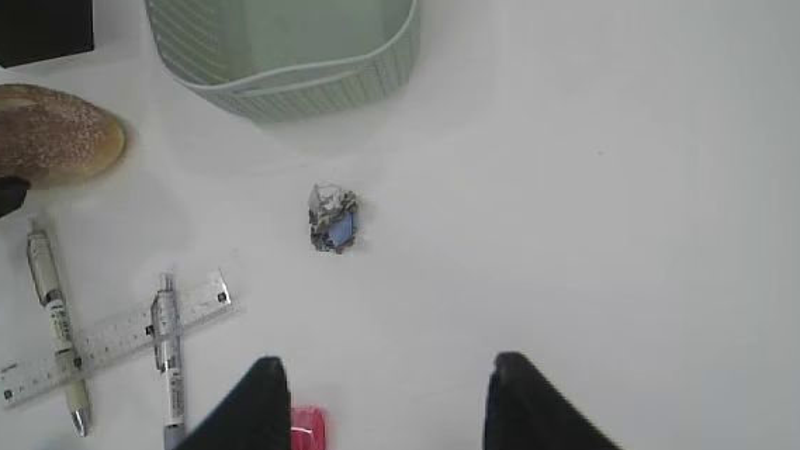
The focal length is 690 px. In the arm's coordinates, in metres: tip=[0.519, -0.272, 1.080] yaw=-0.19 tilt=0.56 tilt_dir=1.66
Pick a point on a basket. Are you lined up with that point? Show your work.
Basket: at (284, 18)
Going straight down, the gripper lands at: (458, 325)
Gap right in the image ≈ -0.116 m
Gap up in the image ≈ 0.209 m
Image right, in the arm's axes = (cos(yaw), sin(yaw)) = (cos(-0.19), sin(-0.19)) = (0.982, -0.189)
Image up, in the arm's axes = (-sin(yaw), cos(yaw)) = (0.189, 0.982)
Move = gap right × image right + gap up × image up = -0.116 × (0.982, -0.189) + 0.209 × (0.189, 0.982) = (-0.074, 0.227) m
Goal = tip + move = (0.519, -0.272) + (-0.074, 0.227) = (0.445, -0.045) m
Distance to move = √((-0.074)² + 0.227²) = 0.239 m
Lined up (within 0.02 m)? 0.239 ≥ 0.02, so no
